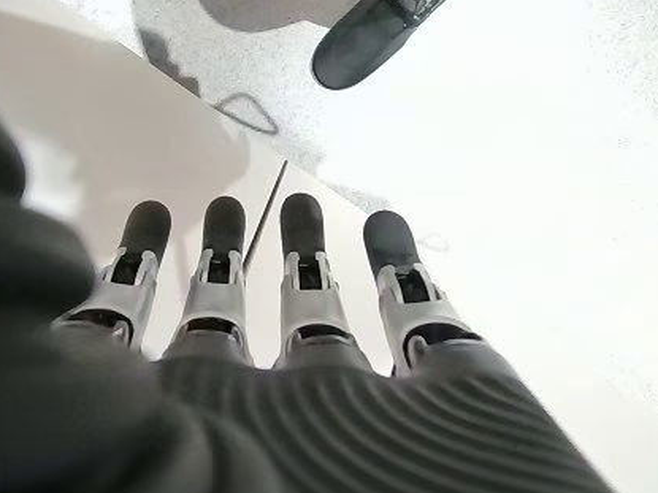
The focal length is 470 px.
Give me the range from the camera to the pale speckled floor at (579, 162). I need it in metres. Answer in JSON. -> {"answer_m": 0.540}
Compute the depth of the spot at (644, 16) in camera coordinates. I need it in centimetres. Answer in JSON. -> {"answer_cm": 49.0}
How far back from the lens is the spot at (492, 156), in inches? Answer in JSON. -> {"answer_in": 21.1}
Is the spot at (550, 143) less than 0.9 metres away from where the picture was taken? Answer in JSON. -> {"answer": true}
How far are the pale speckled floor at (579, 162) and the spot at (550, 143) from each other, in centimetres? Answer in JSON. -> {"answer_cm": 3.5}
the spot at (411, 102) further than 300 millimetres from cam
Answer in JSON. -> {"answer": true}
